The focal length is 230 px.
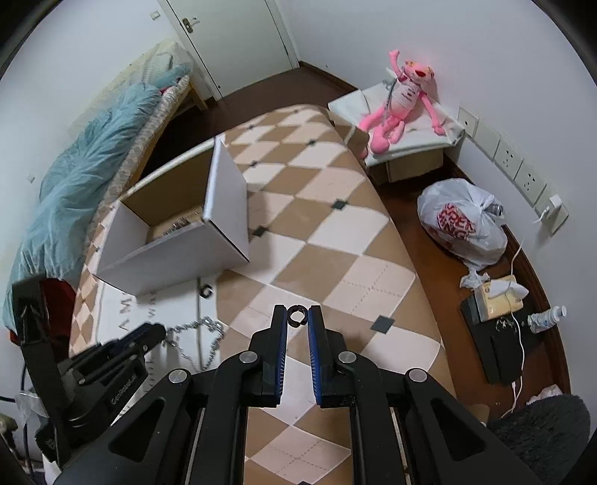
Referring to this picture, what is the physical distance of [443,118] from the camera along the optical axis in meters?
0.536

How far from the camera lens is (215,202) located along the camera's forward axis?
0.176 meters

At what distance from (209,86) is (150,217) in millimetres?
2292

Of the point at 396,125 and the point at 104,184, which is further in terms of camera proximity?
the point at 396,125

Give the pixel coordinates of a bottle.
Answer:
[547, 317]

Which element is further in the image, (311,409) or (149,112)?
(149,112)

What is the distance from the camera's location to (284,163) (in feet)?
0.916

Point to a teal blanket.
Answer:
(82, 168)

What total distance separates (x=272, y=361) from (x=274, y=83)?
227.5cm

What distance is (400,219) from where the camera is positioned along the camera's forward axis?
68.5cm

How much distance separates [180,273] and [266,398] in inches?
7.52

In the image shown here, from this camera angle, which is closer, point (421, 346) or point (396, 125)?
point (421, 346)

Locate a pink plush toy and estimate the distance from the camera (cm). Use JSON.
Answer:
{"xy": [399, 105], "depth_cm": 59.3}

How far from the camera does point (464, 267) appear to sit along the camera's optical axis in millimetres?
545

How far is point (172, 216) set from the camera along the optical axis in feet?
0.975

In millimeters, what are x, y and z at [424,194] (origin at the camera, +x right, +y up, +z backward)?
(398, 184, -618)

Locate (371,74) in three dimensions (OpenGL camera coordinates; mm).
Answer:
(368, 889, -834)

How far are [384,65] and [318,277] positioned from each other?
102.8 centimetres

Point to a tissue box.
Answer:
(496,299)

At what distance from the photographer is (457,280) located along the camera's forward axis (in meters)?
0.539

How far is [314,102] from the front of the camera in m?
1.267

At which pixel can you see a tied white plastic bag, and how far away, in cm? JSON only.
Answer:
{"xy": [463, 224], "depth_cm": 43.8}
